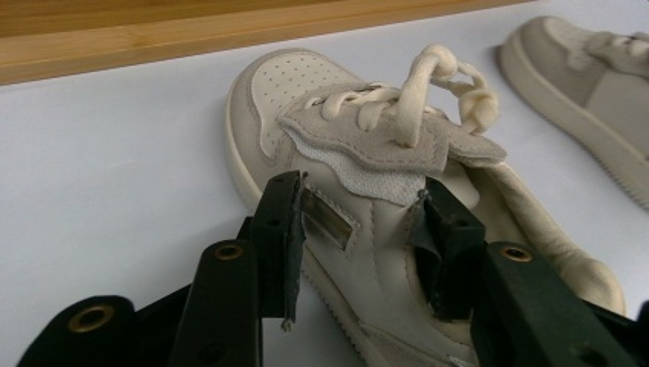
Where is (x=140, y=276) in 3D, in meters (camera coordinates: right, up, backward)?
(-0.068, -0.034, -0.122)

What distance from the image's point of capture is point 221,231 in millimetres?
137

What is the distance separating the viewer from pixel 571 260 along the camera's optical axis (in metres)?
0.09

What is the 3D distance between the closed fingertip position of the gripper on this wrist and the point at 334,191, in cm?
2.5

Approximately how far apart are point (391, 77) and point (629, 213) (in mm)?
165

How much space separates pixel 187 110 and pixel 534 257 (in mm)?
158

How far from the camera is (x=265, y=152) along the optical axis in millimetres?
112

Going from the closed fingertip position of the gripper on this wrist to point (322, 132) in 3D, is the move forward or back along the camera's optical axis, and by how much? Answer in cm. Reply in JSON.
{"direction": "back", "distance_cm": 2.0}

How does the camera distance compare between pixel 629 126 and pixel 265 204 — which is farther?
pixel 629 126

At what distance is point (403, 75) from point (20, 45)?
205mm

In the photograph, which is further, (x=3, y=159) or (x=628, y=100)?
(x=628, y=100)

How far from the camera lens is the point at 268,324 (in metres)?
0.12

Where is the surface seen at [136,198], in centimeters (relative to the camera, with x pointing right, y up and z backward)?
(-7.8, -0.6, -13.7)

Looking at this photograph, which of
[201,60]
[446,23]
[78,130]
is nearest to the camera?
[78,130]

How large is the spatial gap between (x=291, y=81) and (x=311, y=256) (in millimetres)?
67

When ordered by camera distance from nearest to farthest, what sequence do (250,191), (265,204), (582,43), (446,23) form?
(265,204)
(250,191)
(582,43)
(446,23)

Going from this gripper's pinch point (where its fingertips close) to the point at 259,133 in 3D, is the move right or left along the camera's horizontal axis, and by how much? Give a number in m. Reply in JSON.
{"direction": "left", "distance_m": 0.032}

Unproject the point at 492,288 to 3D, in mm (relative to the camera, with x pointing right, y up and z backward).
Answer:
(32, -20, -63)

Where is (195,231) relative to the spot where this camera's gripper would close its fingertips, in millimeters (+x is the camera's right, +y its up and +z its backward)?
(-62, -12, -21)

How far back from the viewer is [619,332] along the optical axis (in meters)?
0.06

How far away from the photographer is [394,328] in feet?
0.28

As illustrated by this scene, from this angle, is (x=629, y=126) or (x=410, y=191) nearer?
(x=410, y=191)

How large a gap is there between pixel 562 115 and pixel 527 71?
3.8 centimetres

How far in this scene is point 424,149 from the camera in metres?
0.09

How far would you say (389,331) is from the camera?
0.289ft

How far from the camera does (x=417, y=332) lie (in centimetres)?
8.2

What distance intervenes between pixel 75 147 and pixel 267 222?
12.0cm
